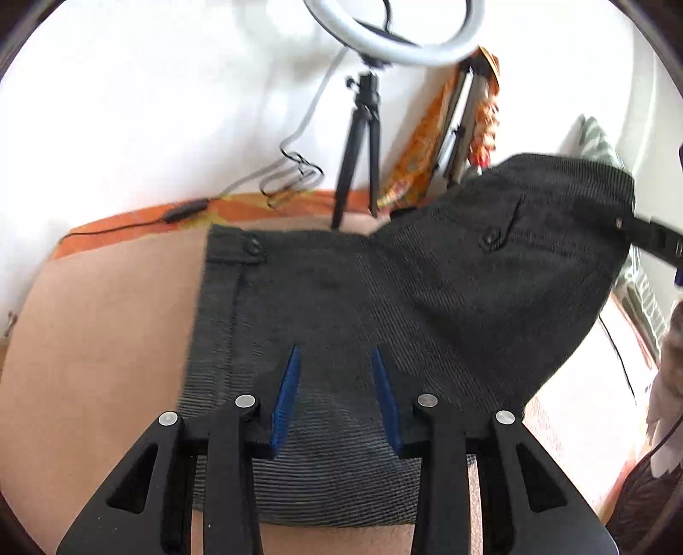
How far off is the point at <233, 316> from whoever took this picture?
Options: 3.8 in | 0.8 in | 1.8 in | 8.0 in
8.0 in
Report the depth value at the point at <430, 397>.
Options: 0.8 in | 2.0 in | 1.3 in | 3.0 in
3.0 in
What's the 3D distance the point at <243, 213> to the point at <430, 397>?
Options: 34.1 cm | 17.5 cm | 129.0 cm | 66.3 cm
34.1 cm
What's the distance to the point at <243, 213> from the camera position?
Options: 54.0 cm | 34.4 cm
34.4 cm
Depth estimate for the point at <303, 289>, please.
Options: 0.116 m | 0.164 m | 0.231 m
0.231 m
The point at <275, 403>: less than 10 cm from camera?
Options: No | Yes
Yes
